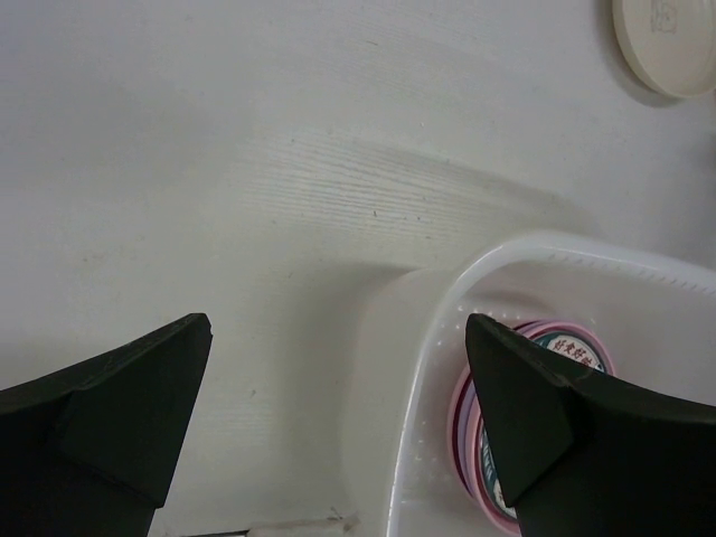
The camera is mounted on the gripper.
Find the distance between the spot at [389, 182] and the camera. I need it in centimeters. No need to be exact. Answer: The spot at [389, 182] sits about 39 cm away.
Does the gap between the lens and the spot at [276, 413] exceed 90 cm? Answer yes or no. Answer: No.
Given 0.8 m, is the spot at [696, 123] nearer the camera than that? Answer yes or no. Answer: Yes.
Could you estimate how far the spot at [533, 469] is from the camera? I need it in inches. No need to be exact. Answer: 4 in or so.
